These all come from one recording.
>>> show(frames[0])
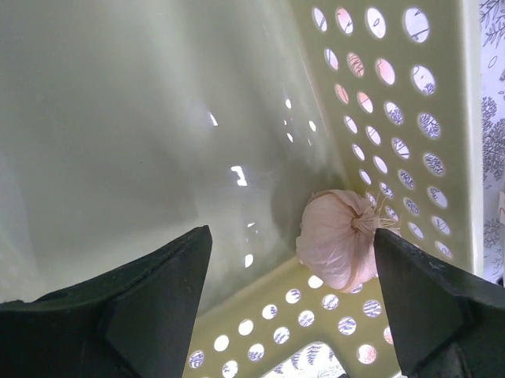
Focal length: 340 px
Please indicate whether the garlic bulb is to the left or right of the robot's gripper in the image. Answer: Right
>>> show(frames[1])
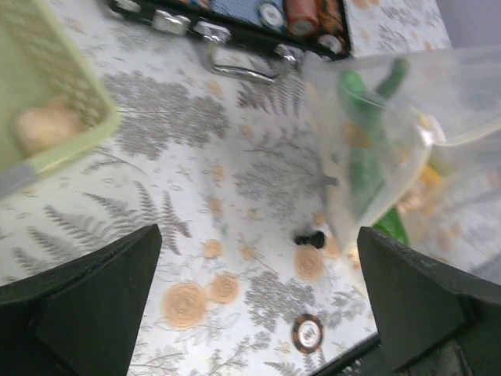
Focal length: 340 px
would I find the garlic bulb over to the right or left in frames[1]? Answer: Left
